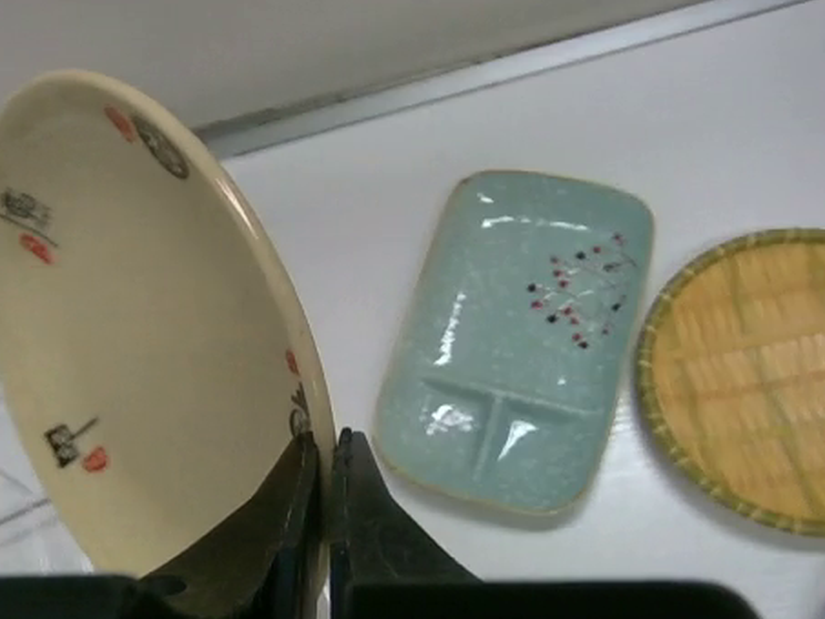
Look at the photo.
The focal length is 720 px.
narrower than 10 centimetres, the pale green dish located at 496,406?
No.

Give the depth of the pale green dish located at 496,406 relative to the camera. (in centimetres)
Depth: 43.6 centimetres.

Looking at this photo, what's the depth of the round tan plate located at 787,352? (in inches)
The camera is 16.2 inches from the round tan plate located at 787,352.

